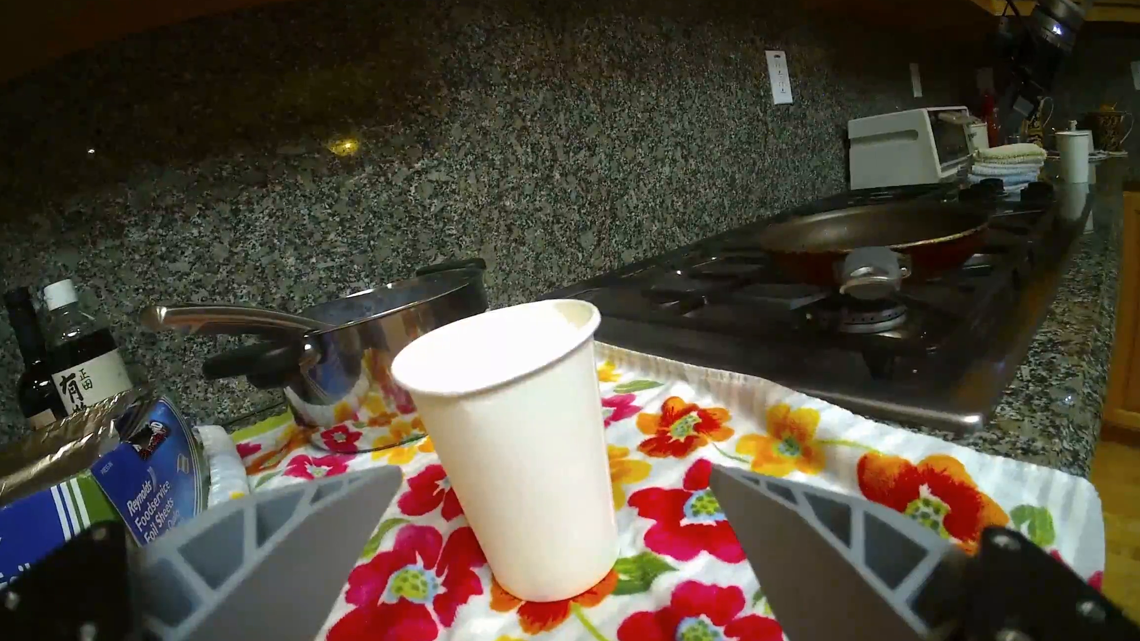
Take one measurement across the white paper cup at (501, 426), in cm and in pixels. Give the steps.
Real span ≈ 12.2 cm
Edge pixels: (493, 310), (515, 595)
Span in pixels = sqrt((515 - 493)^2 + (595 - 310)^2) = 286 px
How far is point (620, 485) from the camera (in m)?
0.255
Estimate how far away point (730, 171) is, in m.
0.901
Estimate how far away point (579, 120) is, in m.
0.716
